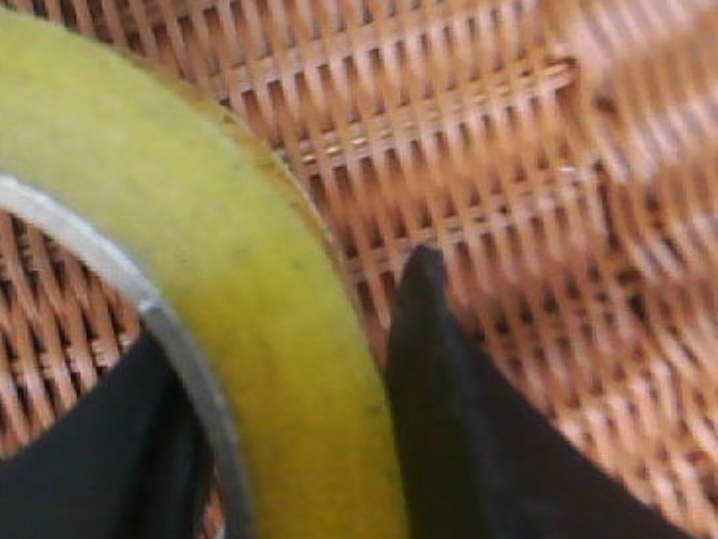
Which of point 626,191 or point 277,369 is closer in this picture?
point 277,369

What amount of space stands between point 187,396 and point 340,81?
0.098 m

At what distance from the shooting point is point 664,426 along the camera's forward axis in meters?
0.195

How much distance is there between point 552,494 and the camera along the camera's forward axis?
0.265 ft

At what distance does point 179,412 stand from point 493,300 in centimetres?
10.0

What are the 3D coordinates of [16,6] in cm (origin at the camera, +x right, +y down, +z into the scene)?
(-6.7, -5.1, 18.2)

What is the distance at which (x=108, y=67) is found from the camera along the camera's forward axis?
0.293 feet

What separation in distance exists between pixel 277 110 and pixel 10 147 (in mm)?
104

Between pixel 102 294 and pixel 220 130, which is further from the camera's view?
pixel 102 294

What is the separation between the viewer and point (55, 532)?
0.072 meters

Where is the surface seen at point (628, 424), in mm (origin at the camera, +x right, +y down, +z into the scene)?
(52, 30, 195)

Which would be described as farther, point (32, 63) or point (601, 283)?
point (601, 283)

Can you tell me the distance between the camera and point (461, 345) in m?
0.106

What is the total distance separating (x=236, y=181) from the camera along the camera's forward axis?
0.093m

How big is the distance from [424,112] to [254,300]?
0.339ft

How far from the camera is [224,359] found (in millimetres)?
95

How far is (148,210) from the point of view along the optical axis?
0.090 m

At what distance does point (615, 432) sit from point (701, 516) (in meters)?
0.023

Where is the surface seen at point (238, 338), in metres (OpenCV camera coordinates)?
(-0.012, 0.007, 0.095)

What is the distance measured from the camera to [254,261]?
0.094 m
